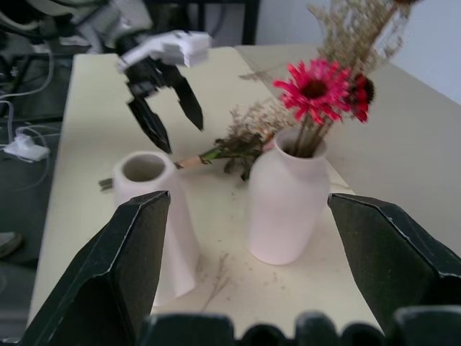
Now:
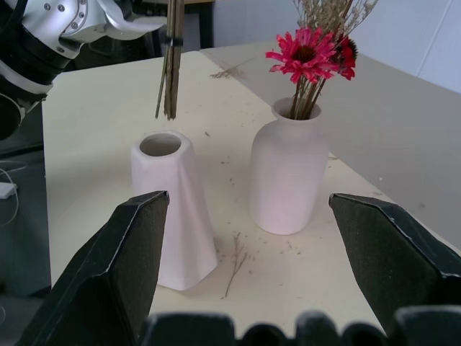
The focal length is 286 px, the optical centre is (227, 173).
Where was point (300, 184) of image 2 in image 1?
[293, 221]
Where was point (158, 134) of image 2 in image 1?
[144, 155]
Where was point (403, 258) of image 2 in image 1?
on the gripper
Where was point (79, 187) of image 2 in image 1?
[84, 177]
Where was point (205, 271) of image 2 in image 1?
[181, 291]
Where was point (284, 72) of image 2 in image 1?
[288, 106]
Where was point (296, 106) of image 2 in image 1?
[301, 139]
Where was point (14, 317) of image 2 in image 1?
[13, 287]
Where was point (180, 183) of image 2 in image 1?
hidden
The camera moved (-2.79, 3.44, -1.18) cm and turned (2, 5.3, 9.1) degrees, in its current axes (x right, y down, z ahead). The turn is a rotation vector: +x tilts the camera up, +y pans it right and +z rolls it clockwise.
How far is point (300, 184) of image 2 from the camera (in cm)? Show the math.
Same point in image 1: (293, 221)
Lens distortion: small
With the camera's turn undone = (293, 221) rotated by (-2, -5.3, -9.1) degrees = (273, 221)
Disparity in y = 221 - 184 = 37 px
Pixels from centre = 221 - 173 = 48 px
Depth = (focal length × move down - pixels from centre × move ahead) / disparity = (286 × 3.44 - 48 × (-1.18)) / 37 = (983.84 - (-56.64)) / 37 = 1040.48 / 37 = 28.1 cm
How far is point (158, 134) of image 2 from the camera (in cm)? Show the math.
Same point in image 1: (144, 155)
Lens distortion: small
With the camera's turn undone = (144, 155) rotated by (-2, -5.3, -9.1) degrees = (114, 180)
Disparity in y = 180 - 134 = 46 px
Pixels from centre = 180 - 173 = 7 px
Depth = (focal length × move down - pixels from centre × move ahead) / disparity = (286 × 3.44 - 7 × (-1.18)) / 46 = (983.84 - (-8.26)) / 46 = 992.1 / 46 = 21.6 cm
